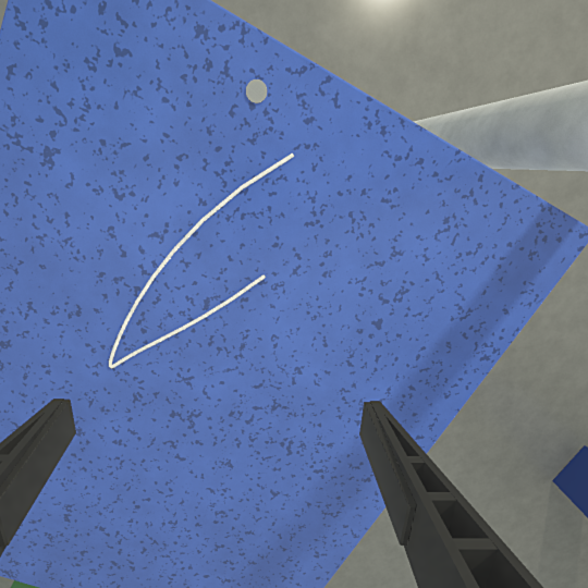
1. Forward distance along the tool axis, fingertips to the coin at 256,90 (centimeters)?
27.5
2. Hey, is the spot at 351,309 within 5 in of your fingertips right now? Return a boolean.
False
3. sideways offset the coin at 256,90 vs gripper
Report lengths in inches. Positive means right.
+0.6
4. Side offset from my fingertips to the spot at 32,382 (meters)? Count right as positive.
-0.232
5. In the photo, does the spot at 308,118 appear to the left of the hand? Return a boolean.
False
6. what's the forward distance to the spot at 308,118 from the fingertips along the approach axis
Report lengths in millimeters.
277
